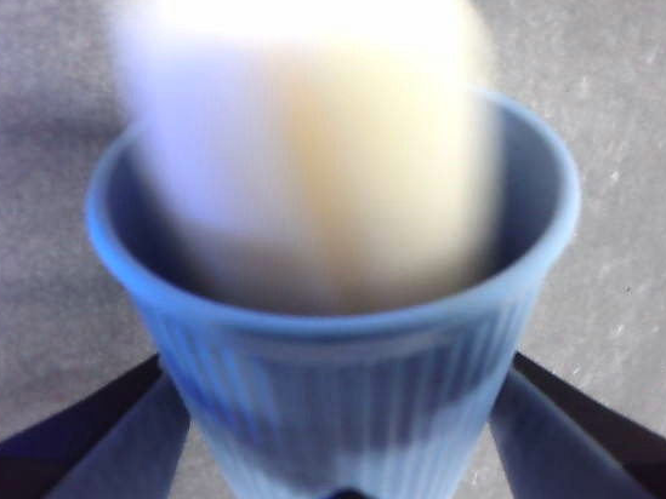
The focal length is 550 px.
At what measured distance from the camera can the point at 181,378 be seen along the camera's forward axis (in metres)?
0.082

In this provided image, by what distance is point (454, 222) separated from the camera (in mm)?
118

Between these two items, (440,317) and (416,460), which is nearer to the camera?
(440,317)

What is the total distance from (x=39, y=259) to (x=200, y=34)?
0.078 meters

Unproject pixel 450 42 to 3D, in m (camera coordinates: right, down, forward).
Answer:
(0.048, -0.085, 0.225)

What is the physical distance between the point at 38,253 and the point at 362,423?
11.8 cm

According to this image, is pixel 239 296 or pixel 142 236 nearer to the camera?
pixel 142 236

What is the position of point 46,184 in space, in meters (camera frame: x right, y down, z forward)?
(-0.076, -0.017, 0.148)

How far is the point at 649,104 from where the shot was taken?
1.155 feet

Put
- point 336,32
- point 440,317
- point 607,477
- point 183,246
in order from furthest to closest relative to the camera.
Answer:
point 336,32, point 183,246, point 607,477, point 440,317

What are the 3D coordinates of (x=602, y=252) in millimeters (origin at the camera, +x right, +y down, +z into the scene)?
(189, 2, 383)

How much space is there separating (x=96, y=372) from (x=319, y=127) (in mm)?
112

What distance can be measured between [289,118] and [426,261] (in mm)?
44

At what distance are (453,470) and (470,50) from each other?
0.188m

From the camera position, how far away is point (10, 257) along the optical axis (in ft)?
0.486

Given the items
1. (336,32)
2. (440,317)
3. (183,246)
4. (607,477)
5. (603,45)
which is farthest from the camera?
(603,45)

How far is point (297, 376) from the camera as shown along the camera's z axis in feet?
0.212

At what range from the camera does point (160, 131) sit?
4.01 inches

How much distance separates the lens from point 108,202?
0.267 feet

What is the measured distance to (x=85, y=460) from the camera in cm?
8.1

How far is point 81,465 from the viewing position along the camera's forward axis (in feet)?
0.262

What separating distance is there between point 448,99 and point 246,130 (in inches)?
1.67

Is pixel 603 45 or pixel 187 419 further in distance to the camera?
pixel 603 45
